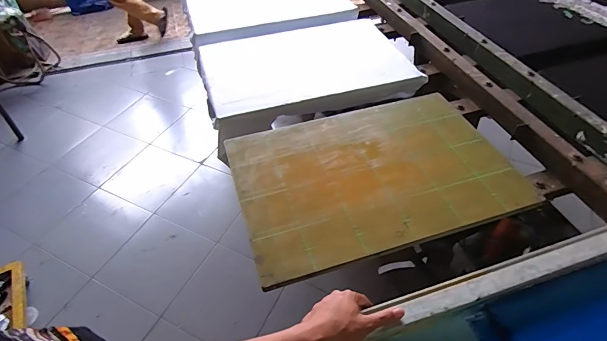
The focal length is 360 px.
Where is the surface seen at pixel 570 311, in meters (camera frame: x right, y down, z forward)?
(0.418, 0.221, 0.570)

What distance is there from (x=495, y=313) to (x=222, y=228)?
166.7 centimetres

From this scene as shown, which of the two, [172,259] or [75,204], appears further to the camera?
[75,204]

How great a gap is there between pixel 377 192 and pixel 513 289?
29.5 cm

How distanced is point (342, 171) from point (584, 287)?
46.9cm

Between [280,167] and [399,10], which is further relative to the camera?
[399,10]

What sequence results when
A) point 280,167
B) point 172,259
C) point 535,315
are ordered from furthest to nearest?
point 172,259 > point 280,167 > point 535,315

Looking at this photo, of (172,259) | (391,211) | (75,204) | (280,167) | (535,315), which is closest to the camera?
(535,315)

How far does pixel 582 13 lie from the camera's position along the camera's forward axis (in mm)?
1399

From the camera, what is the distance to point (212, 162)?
2.37 m

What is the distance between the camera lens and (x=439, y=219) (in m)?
0.72

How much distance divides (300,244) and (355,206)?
0.14 m

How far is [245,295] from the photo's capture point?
1.68 m

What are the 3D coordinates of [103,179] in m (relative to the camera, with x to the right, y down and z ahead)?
(-1.296, 0.059, 2.360)

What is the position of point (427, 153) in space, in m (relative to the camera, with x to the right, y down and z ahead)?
(0.293, -0.041, 0.862)

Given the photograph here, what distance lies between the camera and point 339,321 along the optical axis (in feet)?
1.71

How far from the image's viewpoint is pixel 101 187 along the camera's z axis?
225.3 centimetres

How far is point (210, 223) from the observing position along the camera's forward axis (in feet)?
6.71

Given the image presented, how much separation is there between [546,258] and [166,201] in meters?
1.94

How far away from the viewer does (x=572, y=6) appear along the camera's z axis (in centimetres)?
144.5

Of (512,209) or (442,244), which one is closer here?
(512,209)

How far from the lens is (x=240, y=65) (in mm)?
1189

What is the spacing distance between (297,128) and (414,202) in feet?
1.15
